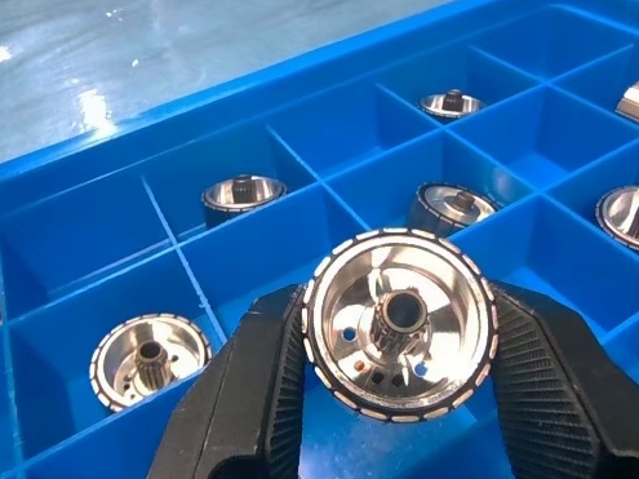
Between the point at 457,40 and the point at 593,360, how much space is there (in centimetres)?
19.0

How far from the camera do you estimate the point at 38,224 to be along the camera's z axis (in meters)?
0.18

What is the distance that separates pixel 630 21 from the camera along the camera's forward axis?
210 millimetres

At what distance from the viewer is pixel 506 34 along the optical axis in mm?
234

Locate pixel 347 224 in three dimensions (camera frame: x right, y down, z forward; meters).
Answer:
(0.010, -0.005, 0.174)

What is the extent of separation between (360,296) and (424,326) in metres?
0.01

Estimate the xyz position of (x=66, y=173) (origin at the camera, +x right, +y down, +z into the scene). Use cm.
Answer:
(-8.6, -2.2, 17.5)

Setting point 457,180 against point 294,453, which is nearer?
point 294,453

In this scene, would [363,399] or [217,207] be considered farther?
[217,207]

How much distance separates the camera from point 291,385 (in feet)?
0.24

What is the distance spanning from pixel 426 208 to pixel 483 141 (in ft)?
0.16

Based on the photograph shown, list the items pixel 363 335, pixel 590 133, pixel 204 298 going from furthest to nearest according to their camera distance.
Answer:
pixel 590 133 > pixel 204 298 > pixel 363 335

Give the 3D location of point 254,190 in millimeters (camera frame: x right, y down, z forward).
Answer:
(-25, -19, 197)

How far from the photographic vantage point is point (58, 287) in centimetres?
19.5

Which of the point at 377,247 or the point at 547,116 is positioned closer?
the point at 377,247

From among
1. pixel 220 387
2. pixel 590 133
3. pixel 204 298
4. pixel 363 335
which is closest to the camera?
pixel 220 387

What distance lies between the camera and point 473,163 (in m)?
0.19

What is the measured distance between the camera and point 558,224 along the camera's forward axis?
0.16m

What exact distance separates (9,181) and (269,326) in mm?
132

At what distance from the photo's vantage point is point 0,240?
0.562 ft

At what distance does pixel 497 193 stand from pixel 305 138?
0.08 meters

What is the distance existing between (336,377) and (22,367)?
107 mm

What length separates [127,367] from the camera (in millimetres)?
156
